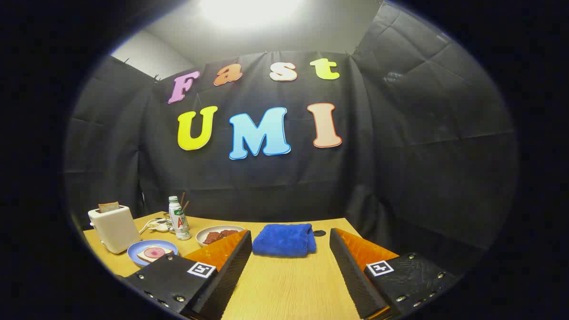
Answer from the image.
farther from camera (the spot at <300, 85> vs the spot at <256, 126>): the spot at <256, 126>
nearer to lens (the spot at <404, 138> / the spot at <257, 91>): the spot at <404, 138>
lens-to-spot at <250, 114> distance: 0.677m
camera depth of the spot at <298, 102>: 0.630m
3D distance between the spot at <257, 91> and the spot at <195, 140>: 0.424m
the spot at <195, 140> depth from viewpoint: 0.721m
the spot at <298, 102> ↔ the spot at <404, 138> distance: 0.500m
